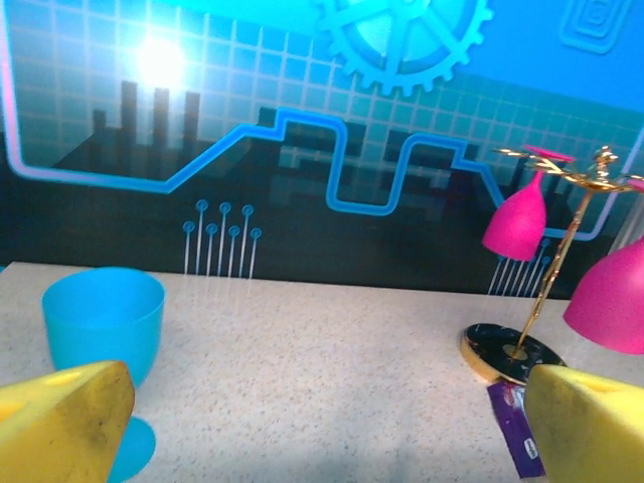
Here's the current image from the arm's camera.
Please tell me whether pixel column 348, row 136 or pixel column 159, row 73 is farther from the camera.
Pixel column 348, row 136

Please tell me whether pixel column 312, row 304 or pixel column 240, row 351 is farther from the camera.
Pixel column 312, row 304

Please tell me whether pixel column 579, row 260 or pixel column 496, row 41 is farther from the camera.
Pixel column 579, row 260

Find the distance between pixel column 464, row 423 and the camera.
~466 millimeters

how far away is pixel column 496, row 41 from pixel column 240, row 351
~617 millimeters

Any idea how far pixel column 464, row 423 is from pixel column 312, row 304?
~289 millimeters

